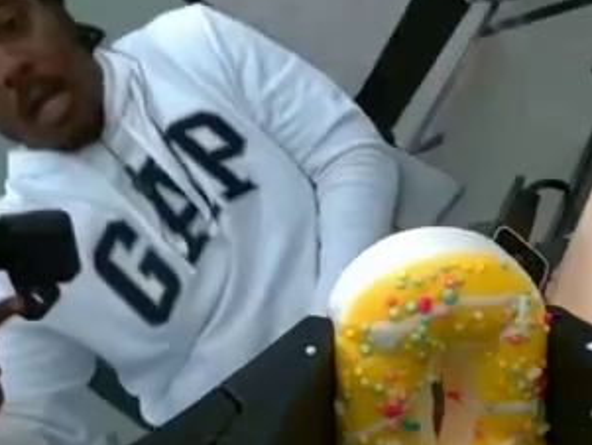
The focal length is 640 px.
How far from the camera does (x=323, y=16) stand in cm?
213.2

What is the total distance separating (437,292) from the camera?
8.8 centimetres

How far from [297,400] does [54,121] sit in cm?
70.0

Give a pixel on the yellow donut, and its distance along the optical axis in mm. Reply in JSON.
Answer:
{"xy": [437, 381], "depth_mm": 89}

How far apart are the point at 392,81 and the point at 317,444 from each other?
7.527 ft

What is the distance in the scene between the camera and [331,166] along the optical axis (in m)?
0.833

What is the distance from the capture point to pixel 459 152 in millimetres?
1982

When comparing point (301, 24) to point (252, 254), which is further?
point (301, 24)

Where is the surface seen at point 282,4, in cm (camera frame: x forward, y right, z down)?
(207.3, -3.8, -69.4)

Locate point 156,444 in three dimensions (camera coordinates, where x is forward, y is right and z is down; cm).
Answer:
(6.4, -1.3, 2.1)

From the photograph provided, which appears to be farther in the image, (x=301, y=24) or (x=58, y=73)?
(x=301, y=24)

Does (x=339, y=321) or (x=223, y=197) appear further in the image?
(x=223, y=197)

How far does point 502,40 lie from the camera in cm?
221.0

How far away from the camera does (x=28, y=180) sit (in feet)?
2.408

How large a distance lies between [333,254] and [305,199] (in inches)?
3.22

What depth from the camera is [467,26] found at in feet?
7.780

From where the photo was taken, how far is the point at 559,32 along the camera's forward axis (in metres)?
1.935

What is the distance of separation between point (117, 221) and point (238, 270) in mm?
146
